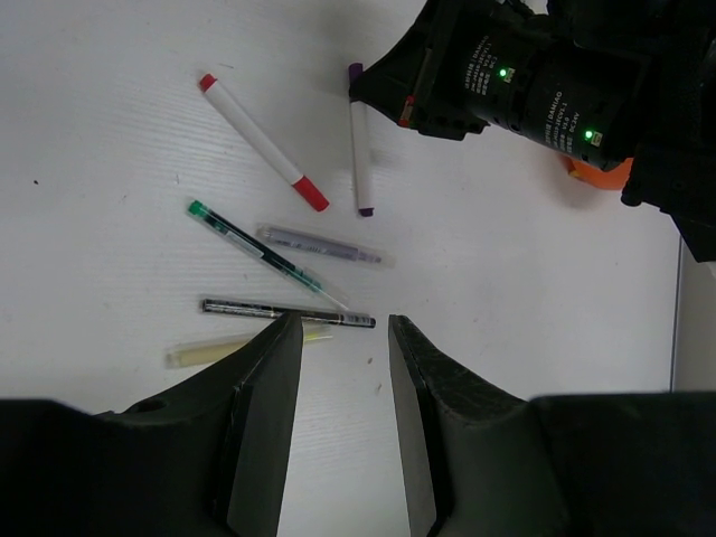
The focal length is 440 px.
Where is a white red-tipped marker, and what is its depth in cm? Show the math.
Location: (219, 97)
Edges: (202, 78), (323, 209)
Apparent span = √((323 - 202)² + (209 - 78)²) = 178 px
Real span ≈ 12.3 cm
Distance = focal length · real span / apparent span = 440 · 12.3 / 178 = 30.4 cm
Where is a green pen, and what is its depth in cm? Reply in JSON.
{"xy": [199, 212], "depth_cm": 29.2}
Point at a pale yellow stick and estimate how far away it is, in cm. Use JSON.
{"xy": [197, 355], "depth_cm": 30.0}
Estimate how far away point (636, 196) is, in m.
0.200
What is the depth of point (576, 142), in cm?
21.6
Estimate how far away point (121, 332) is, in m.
0.276
